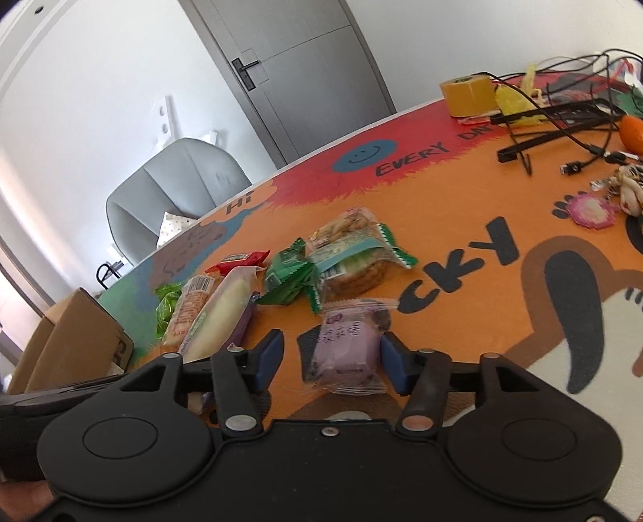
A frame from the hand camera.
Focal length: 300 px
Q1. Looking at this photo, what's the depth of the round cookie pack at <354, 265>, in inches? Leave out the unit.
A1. 8.0

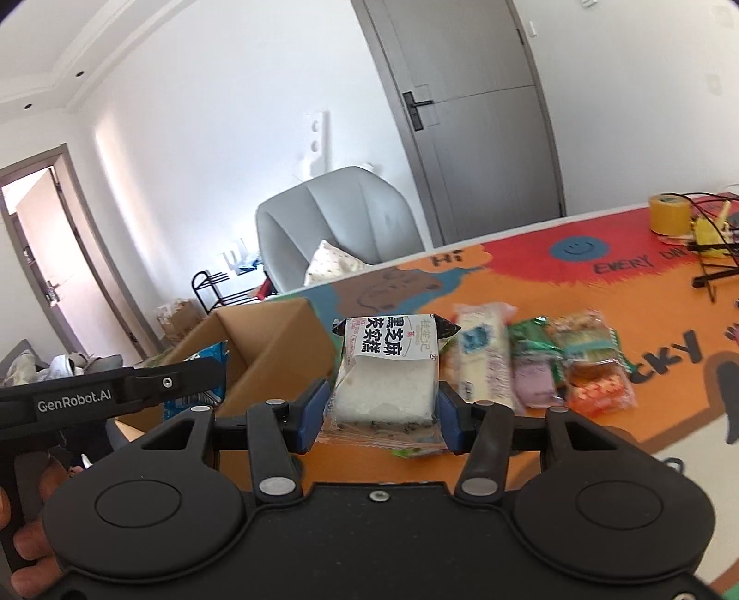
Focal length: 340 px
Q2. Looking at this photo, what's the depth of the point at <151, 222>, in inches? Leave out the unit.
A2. 85.3

